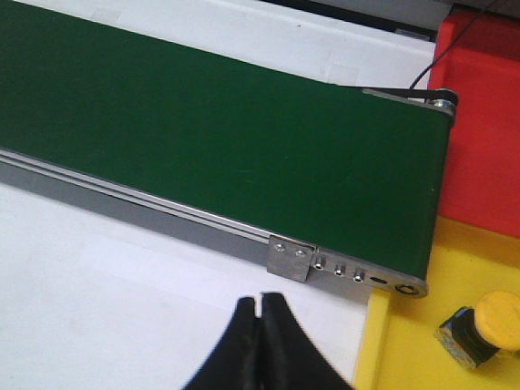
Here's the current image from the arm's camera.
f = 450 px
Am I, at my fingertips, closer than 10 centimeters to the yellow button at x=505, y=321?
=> Nope.
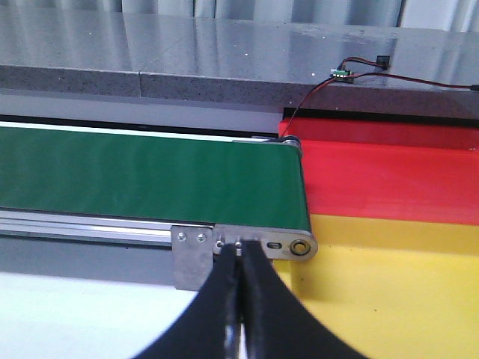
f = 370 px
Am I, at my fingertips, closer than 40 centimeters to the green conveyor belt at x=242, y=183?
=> Yep.
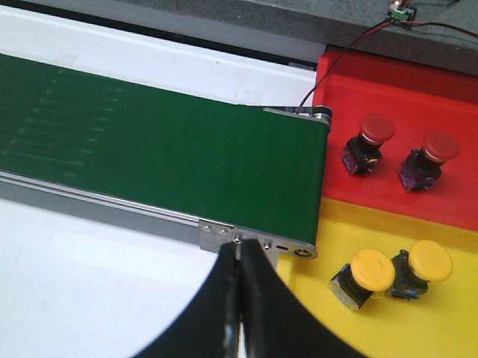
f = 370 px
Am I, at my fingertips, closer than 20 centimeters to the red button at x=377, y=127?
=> Nope.
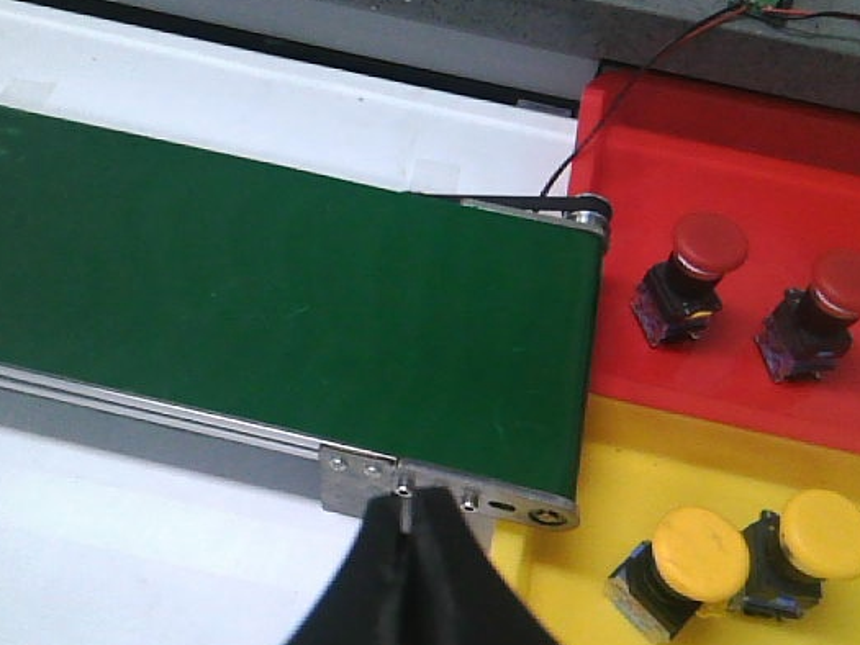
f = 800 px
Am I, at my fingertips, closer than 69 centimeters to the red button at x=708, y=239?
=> Yep.
